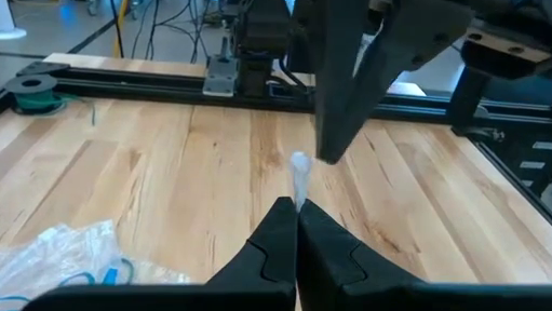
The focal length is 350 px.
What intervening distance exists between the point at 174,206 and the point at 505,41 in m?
0.319

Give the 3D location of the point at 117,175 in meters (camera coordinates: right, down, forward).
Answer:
(-0.187, 0.024, 0.404)

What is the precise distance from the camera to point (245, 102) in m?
0.576

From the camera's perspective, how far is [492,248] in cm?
38.2

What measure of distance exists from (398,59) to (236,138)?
1.203 ft

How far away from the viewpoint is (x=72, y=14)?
132.77 inches

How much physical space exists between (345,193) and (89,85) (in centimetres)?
42.9

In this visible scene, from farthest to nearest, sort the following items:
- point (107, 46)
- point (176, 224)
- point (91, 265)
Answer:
point (107, 46) → point (176, 224) → point (91, 265)

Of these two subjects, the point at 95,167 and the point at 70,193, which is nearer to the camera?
the point at 70,193

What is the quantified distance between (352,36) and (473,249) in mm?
327

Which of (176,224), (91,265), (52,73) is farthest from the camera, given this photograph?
(52,73)

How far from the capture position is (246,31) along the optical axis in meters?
0.498

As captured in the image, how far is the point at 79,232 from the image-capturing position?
31.8cm

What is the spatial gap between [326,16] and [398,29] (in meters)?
0.031

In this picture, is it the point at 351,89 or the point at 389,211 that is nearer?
the point at 351,89

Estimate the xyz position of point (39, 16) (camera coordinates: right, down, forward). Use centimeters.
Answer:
(-223.5, -131.0, 318.2)

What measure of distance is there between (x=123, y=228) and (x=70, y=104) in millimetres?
292

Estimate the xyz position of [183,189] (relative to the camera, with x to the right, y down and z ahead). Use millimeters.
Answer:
(-107, 39, 399)

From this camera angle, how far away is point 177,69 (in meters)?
0.660

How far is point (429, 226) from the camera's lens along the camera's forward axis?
0.401m

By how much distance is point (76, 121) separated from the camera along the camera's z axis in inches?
19.21

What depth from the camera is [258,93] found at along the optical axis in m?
0.579
